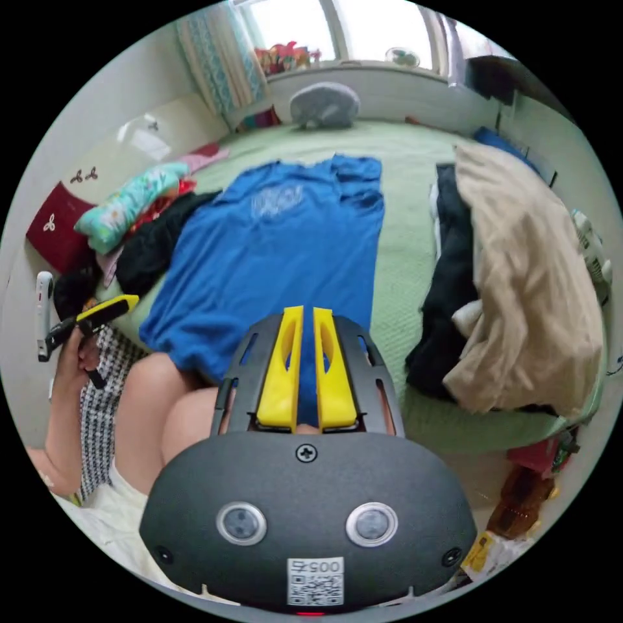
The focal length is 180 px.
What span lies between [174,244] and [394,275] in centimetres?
45.0

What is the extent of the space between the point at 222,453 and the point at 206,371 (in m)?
0.22

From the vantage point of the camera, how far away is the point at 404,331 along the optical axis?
0.601ft

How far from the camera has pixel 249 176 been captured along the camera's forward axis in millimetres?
399

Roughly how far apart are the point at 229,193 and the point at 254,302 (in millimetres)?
343

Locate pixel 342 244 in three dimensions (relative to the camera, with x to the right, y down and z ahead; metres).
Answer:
(0.042, -0.100, 0.248)

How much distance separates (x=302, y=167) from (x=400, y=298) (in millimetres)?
421

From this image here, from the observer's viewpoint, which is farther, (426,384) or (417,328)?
(417,328)

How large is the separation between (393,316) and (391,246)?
106 millimetres

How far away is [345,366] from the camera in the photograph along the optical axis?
0.08 meters

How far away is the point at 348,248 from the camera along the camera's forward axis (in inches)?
9.51

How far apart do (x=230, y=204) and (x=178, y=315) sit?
0.909 feet

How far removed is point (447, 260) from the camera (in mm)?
151

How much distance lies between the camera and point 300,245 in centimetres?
26.6

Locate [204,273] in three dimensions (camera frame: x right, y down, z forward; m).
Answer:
(-0.195, -0.073, 0.283)

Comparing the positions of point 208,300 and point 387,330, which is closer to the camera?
point 387,330

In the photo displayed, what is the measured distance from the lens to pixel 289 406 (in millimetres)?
62

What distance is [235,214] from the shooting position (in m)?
0.33

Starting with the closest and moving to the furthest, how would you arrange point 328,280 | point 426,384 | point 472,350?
1. point 472,350
2. point 426,384
3. point 328,280

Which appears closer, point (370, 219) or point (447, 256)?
point (447, 256)

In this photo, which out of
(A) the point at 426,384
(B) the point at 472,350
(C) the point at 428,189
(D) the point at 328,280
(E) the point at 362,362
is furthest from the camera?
(C) the point at 428,189

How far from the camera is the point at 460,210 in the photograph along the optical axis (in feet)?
0.51

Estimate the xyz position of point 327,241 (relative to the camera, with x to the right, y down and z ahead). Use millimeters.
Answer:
(21, -110, 258)
